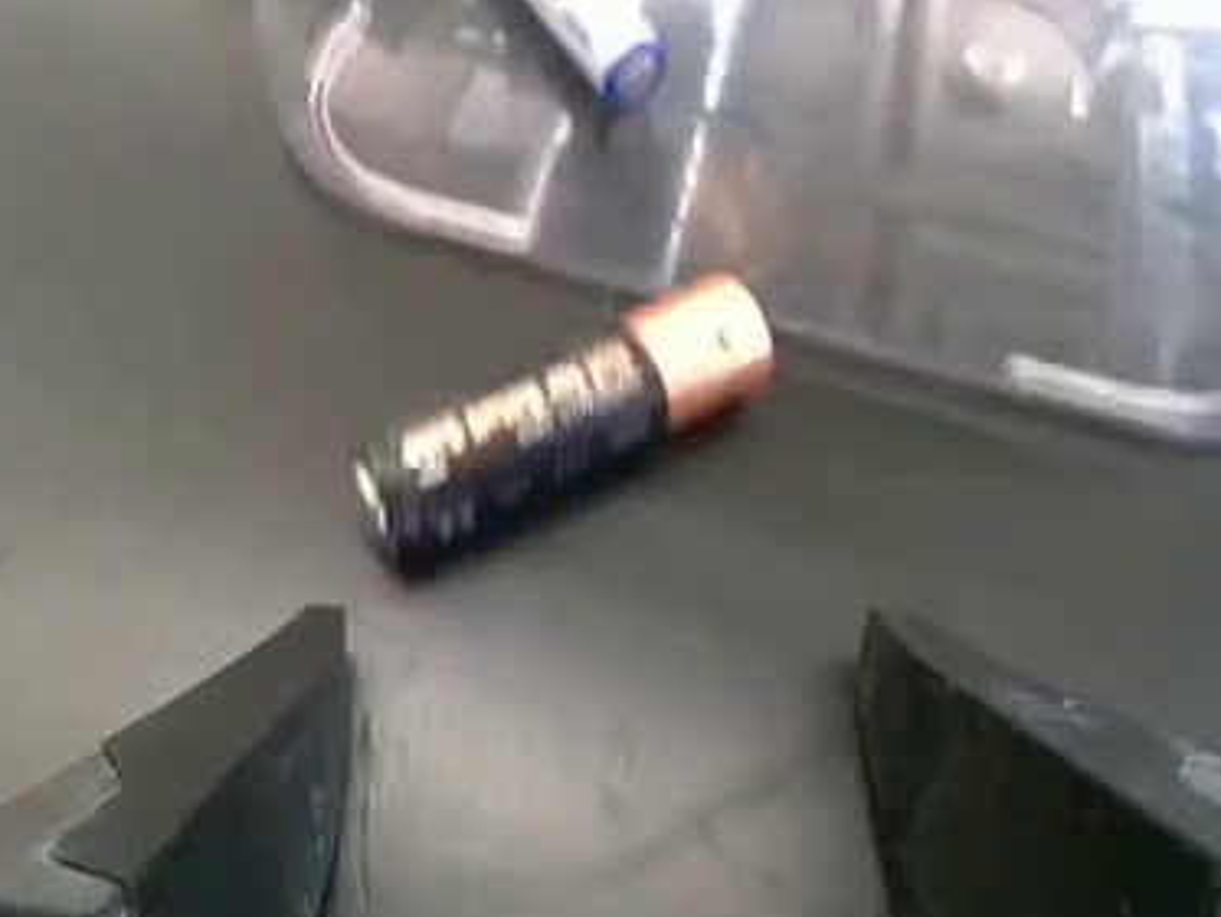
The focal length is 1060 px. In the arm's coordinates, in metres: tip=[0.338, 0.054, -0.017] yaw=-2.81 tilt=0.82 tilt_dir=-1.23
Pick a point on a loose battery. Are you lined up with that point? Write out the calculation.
Loose battery: pixel (564, 427)
Spot straight below the gripper: (589, 675)
Error right in the image ≈ -0.002 m
Error up in the image ≈ 0.025 m
Image right, in the arm's axes = (cos(yaw), sin(yaw)) = (cos(-2.81), sin(-2.81)) = (-0.946, -0.326)
Image up, in the arm's axes = (-sin(yaw), cos(yaw)) = (0.326, -0.946)
Move = error right × image right + error up × image up = -0.002 × (-0.946, -0.326) + 0.025 × (0.326, -0.946) = (0.010, -0.023) m
New position = tip + move = (0.338, 0.054) + (0.010, -0.023) = (0.348, 0.031) m
Length of the move = √(0.010² + (-0.023)²) = 0.025 m
Lined up (within 0.02 m)? 0.025 ≥ 0.02, so no
